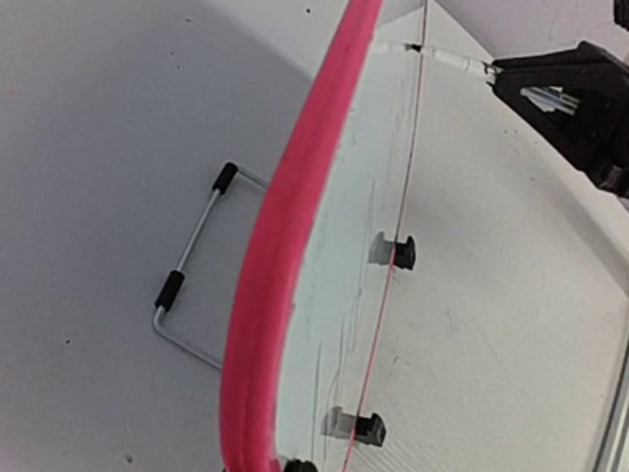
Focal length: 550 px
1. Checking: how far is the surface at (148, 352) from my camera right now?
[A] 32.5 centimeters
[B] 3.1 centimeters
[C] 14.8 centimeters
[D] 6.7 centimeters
A
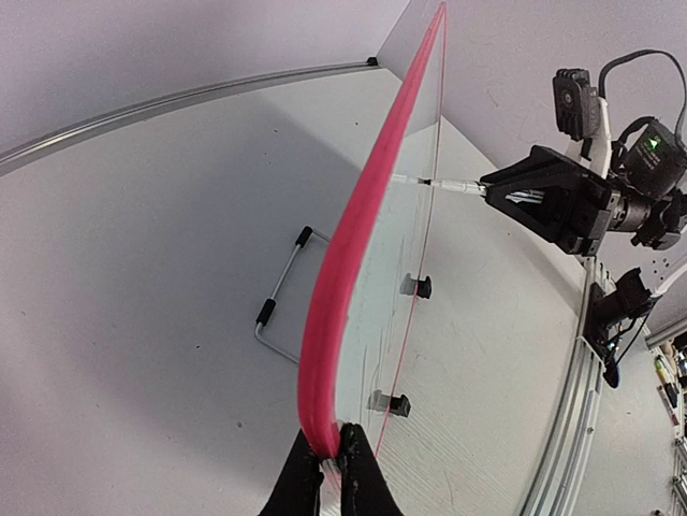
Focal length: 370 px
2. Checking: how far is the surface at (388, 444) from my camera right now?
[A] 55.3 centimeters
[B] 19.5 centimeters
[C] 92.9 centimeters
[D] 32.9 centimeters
D
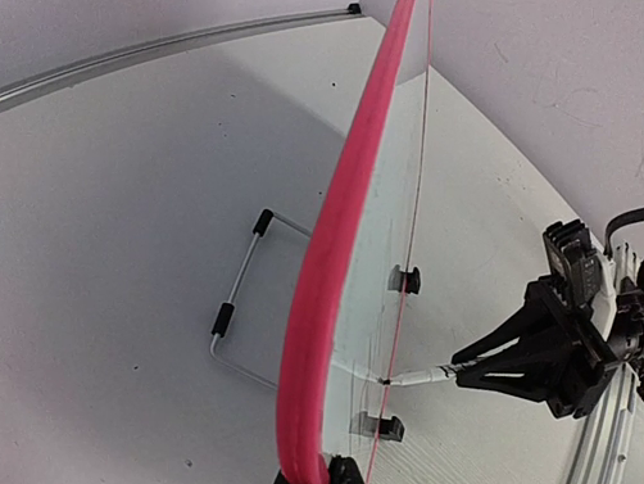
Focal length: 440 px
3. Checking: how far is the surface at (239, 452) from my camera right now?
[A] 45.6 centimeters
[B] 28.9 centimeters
B
